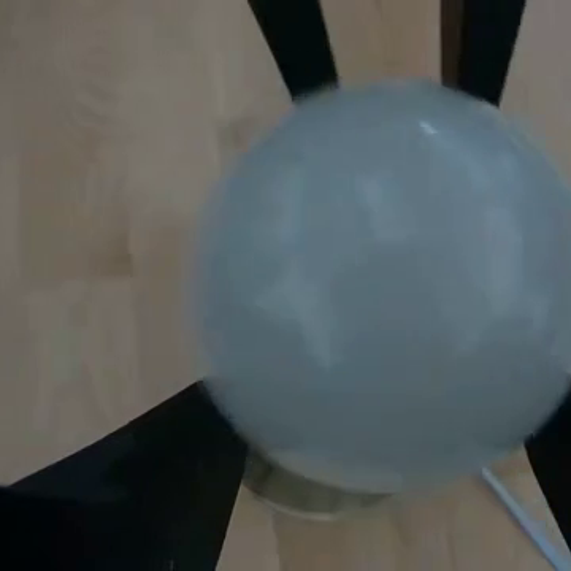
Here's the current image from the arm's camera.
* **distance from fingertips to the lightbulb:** 53 mm
